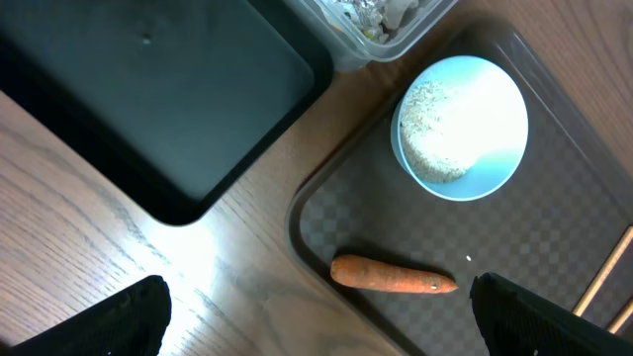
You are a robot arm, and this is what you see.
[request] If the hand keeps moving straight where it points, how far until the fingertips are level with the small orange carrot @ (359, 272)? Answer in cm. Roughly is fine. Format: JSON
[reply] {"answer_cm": 15}
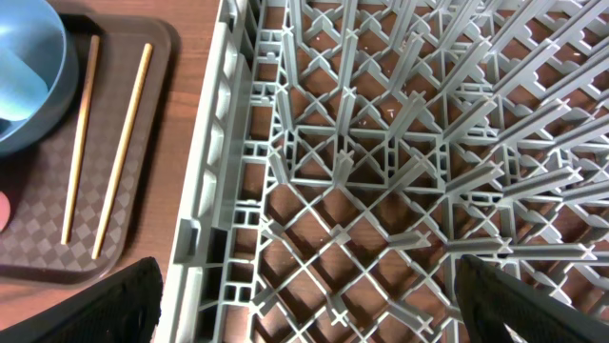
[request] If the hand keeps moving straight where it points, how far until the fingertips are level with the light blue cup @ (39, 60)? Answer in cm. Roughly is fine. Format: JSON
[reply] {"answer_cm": 31}
